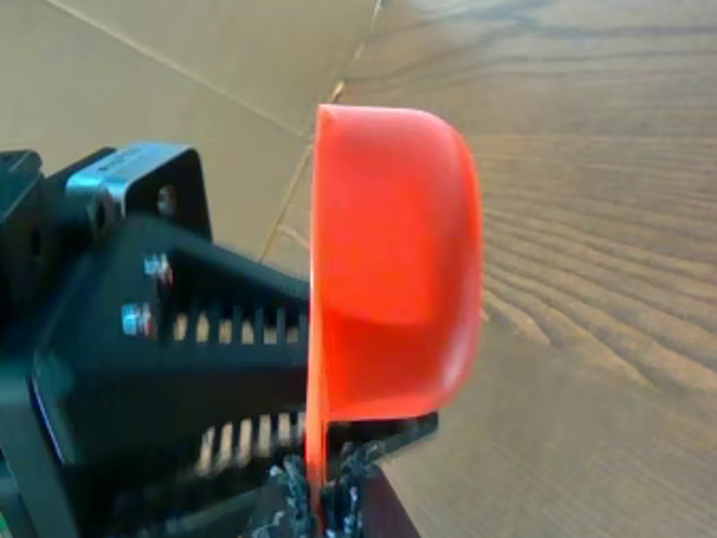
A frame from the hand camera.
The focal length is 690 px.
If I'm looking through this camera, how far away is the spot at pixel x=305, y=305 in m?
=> Looks like 0.151 metres.
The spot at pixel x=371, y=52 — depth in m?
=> I'd say 0.858 metres.
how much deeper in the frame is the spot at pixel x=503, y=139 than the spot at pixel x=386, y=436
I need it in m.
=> Something like 0.401 metres.
